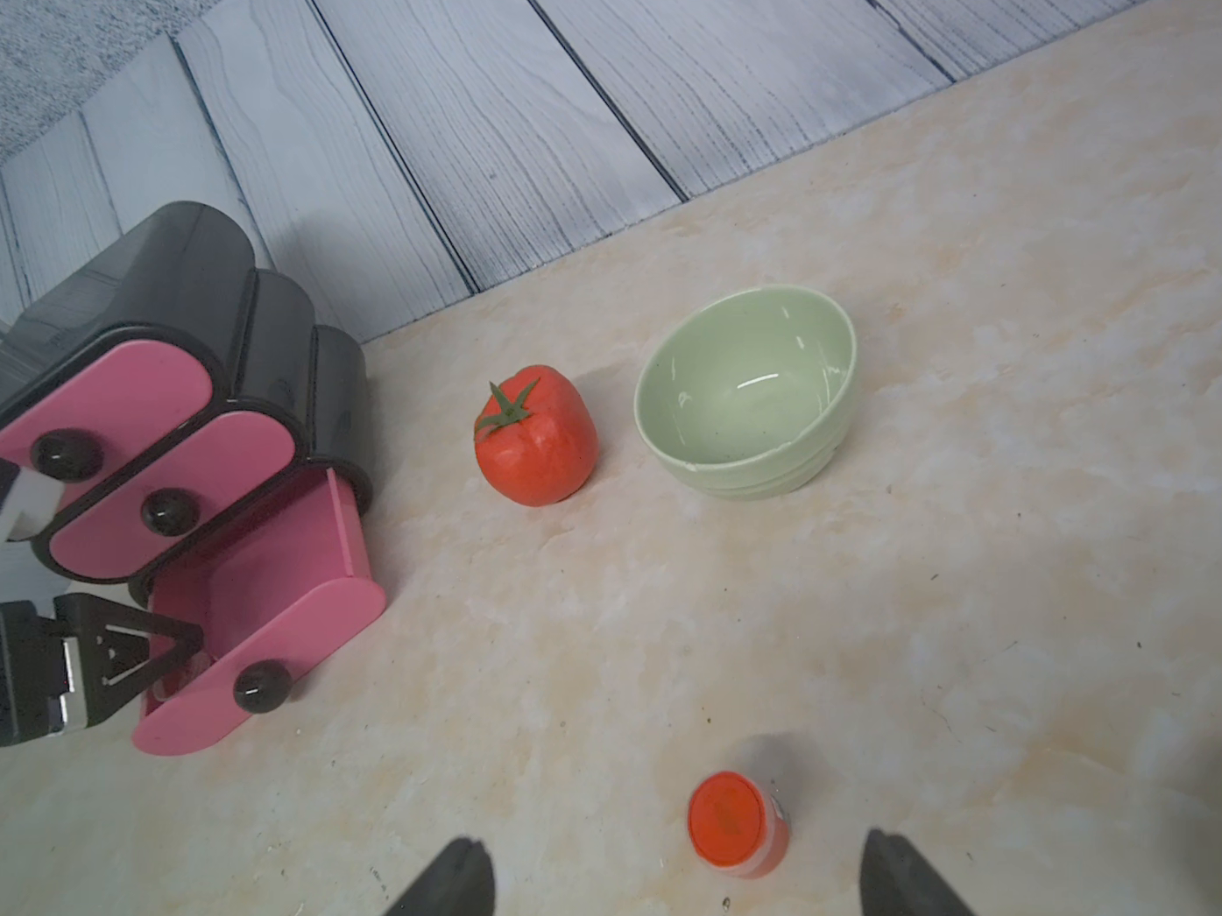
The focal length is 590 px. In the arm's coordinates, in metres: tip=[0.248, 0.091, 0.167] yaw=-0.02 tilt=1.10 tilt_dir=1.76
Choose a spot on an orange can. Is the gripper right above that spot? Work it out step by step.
Orange can: at (739, 829)
Going straight down, the gripper lands at: (849, 899)
Error right in the image ≈ -0.030 m
Error up in the image ≈ 0.019 m
Image right, in the arm's axes = (cos(yaw), sin(yaw)) = (cos(-0.02), sin(-0.02)) = (1.000, -0.020)
Image up, in the arm's axes = (-sin(yaw), cos(yaw)) = (0.020, 1.000)
Move = error right × image right + error up × image up = -0.030 × (1.000, -0.020) + 0.019 × (0.020, 1.000) = (-0.030, 0.020) m
Target = tip + move = (0.248, 0.091) + (-0.030, 0.020) = (0.218, 0.111) m
Distance to move = √((-0.030)² + 0.020²) = 0.036 m
Lined up (within 0.02 m)? 0.036 ≥ 0.02, so no
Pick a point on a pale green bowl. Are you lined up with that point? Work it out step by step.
Pale green bowl: at (745, 384)
Going straight down, the gripper lands at: (849, 899)
Error right in the image ≈ -0.019 m
Error up in the image ≈ 0.234 m
Image right, in the arm's axes = (cos(yaw), sin(yaw)) = (cos(-0.02), sin(-0.02)) = (1.000, -0.020)
Image up, in the arm's axes = (-sin(yaw), cos(yaw)) = (0.020, 1.000)
Move = error right × image right + error up × image up = -0.019 × (1.000, -0.020) + 0.234 × (0.020, 1.000) = (-0.014, 0.234) m
Target = tip + move = (0.248, 0.091) + (-0.014, 0.234) = (0.234, 0.325) m
Distance to move = √((-0.014)² + 0.234²) = 0.234 m
Lined up (within 0.02 m)? 0.234 ≥ 0.02, so no
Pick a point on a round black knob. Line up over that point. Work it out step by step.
Round black knob: at (68, 457)
Going straight down, the gripper lands at: (849, 899)
Error right in the image ≈ -0.385 m
Error up in the image ≈ 0.199 m
Image right, in the arm's axes = (cos(yaw), sin(yaw)) = (cos(-0.02), sin(-0.02)) = (1.000, -0.020)
Image up, in the arm's axes = (-sin(yaw), cos(yaw)) = (0.020, 1.000)
Move = error right × image right + error up × image up = -0.385 × (1.000, -0.020) + 0.199 × (0.020, 1.000) = (-0.381, 0.207) m
Target = tip + move = (0.248, 0.091) + (-0.381, 0.207) = (-0.133, 0.298) m
Distance to move = √((-0.381)² + 0.207²) = 0.434 m
Lined up to begin with (within 0.02 m)? 0.434 ≥ 0.02, so no
